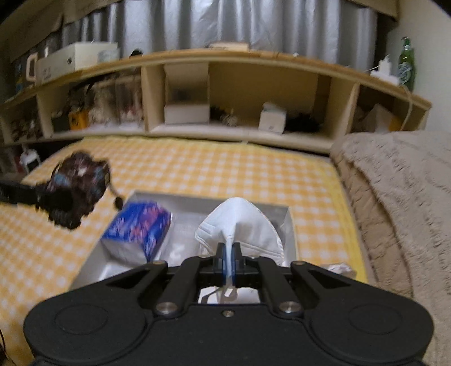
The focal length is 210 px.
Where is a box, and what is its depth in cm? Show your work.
Pixel: (273, 121)
Edges: (259, 118), (285, 122)
Size in the image = sqrt((285 - 259)**2 + (122 - 118)**2) = 26 px
True size ~ 9.2 cm
Distance = focal length * true size / size in the image = 210 * 9.2 / 26 = 74.3 cm
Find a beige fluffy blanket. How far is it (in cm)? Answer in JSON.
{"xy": [406, 168], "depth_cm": 29.5}
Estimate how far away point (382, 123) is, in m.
0.63
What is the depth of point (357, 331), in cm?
3.9
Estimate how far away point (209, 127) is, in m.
0.74
